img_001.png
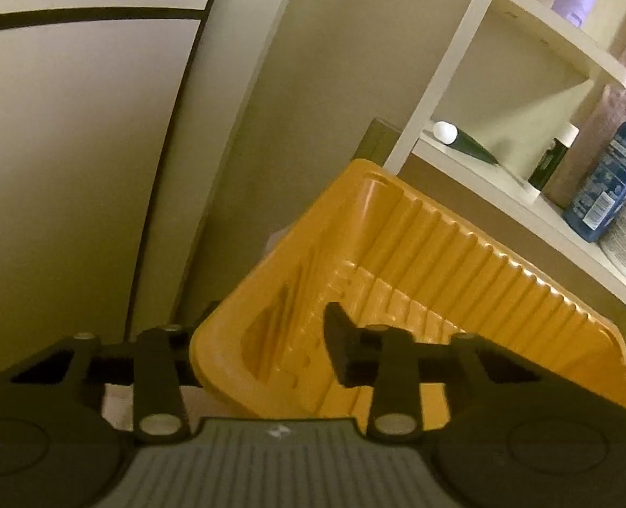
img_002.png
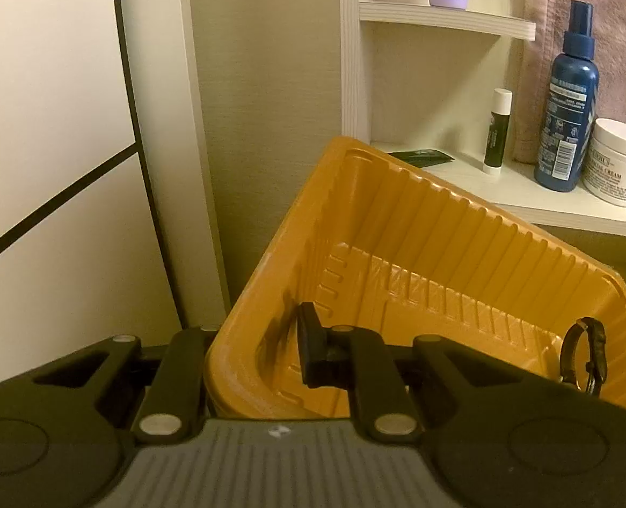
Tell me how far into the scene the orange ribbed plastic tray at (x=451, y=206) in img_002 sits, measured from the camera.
It's 25.6 centimeters away.
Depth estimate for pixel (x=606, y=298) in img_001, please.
I'd say 34.4 centimeters.
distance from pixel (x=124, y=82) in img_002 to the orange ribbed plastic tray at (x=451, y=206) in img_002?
Estimated: 30.0 centimeters.
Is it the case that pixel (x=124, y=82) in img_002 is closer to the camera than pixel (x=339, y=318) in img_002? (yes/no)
no
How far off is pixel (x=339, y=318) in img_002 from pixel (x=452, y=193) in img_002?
11.3 centimeters
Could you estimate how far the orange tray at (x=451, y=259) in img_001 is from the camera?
Its depth is about 26.6 centimeters.
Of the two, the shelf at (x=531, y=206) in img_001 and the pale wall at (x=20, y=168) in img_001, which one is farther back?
That's the shelf.
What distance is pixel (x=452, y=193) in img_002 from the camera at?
Approximately 25.2 centimeters.
